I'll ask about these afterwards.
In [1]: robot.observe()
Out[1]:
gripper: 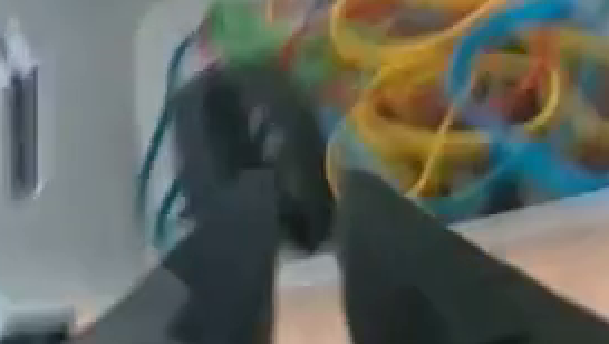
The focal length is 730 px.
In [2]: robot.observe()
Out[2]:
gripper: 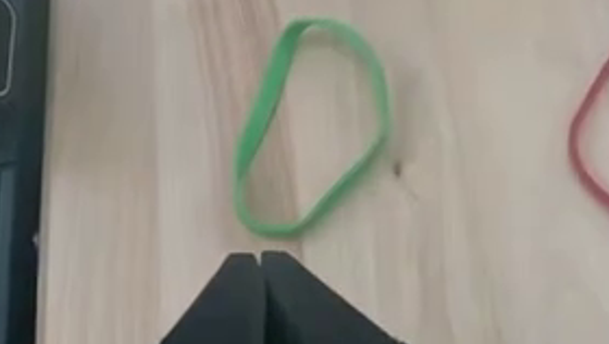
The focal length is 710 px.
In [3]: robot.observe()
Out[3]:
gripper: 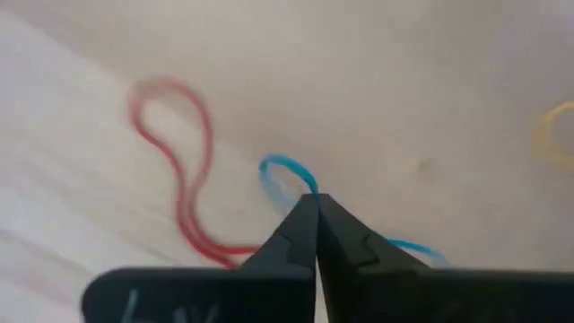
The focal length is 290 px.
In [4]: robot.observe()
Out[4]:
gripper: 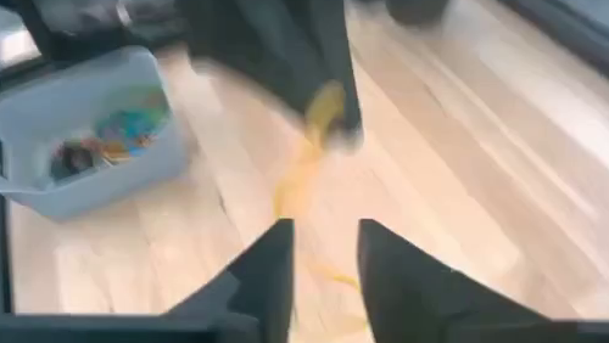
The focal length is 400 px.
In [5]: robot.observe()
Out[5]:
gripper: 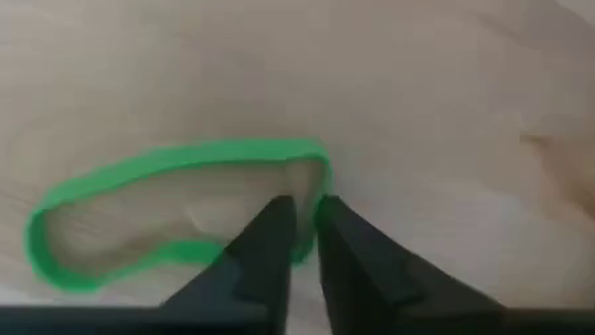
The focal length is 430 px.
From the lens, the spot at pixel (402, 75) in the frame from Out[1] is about 20 cm away.
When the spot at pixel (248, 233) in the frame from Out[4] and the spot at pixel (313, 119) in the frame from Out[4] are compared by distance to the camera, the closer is the spot at pixel (313, 119) in the frame from Out[4].
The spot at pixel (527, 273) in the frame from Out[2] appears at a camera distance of 18 cm.
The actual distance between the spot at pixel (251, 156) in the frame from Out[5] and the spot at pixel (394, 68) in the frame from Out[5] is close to 3 cm.
